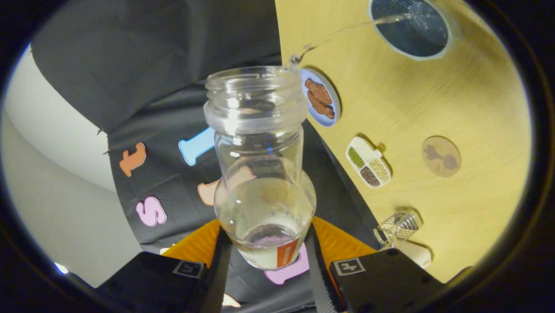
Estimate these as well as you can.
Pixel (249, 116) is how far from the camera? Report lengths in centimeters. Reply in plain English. Pixel (249, 116) sits 6.6 centimeters from the camera.
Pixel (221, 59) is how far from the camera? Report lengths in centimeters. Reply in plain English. Pixel (221, 59) sits 93.6 centimeters from the camera.
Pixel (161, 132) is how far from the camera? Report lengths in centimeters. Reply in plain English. Pixel (161, 132) sits 99.1 centimeters from the camera.
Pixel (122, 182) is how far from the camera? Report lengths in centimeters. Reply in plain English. Pixel (122, 182) sits 93.1 centimeters from the camera.
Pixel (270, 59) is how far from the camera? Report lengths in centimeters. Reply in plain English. Pixel (270, 59) sits 106.1 centimeters from the camera.
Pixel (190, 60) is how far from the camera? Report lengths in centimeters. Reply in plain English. Pixel (190, 60) sits 85.0 centimeters from the camera.
